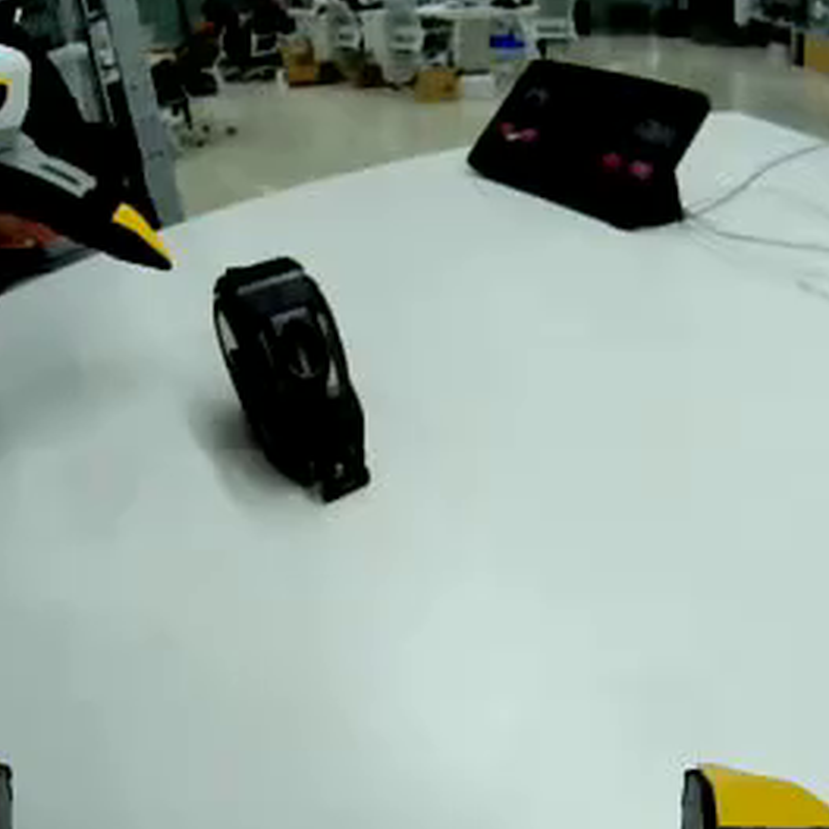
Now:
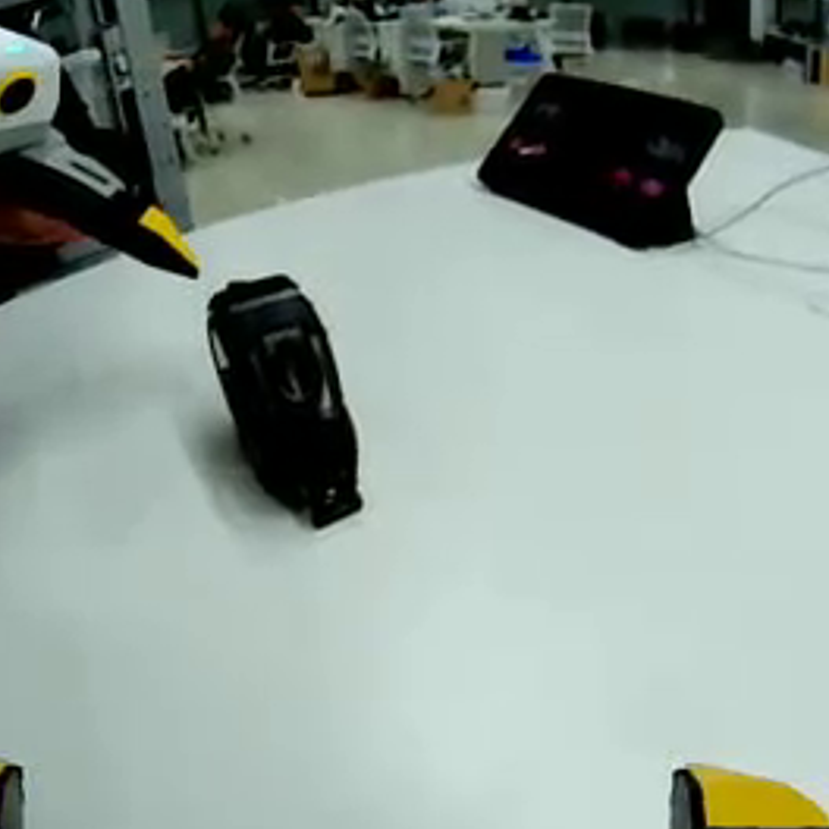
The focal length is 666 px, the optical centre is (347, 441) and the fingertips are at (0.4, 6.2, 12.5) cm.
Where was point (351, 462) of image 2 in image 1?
[358, 438]
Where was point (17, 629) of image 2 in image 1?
[15, 622]
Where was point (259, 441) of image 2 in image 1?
[268, 420]
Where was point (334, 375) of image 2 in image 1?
[340, 353]
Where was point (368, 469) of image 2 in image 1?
[373, 447]
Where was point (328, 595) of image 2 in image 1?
[333, 577]
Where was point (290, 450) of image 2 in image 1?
[299, 428]
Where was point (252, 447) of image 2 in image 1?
[261, 427]
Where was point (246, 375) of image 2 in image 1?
[255, 355]
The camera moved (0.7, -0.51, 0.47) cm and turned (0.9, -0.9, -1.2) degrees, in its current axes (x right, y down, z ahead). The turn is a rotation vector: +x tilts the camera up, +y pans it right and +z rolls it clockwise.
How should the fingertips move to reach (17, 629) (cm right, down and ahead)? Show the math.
Match in image 1: (15, 622)
Lens distortion: too large to triangulate
Depth by eye ≈ 24.6 cm
Right of the camera ≈ -13.8 cm
Down from the camera ≈ 7.9 cm
From the fingertips = (right, down, depth) - fingertips = (-13.8, 7.9, 24.6) - (0.4, 6.2, 12.5) = (-14.2, 1.7, 12.1) cm
Would the fingertips close on that exact spot? no
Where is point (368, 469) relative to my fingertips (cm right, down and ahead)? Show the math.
Match in image 1: (373, 447)
Lens distortion: small
Without the rotation = (373, 447) rotated by (-0.9, 0.9, 1.2) degrees = (383, 458)
Disparity in x = 383 - 368 = 15 px
Pixels from centre = 383 - 347 = 36 px
Depth = (focal length · move right - pixels from centre · move ahead) / disparity = (666 · 0.7 - 36 · 0.47) / 15 = (466.2 - 16.92) / 15 = 449.28 / 15 = 30.0 cm
Right of the camera = (x - centre x) · depth / focal length = (368 - 347) · 30.0 / 666 = 0.9 cm
Down from the camera = (y - centre y) · depth / focal length = (469 - 441) · 30.0 / 666 = 1.3 cm
From the fingertips = (right, down, depth) - fingertips = (0.9, 1.3, 30.0) - (0.4, 6.2, 12.5) = (0.5, -4.9, 17.5) cm
Would the fingertips close on that exact spot? no
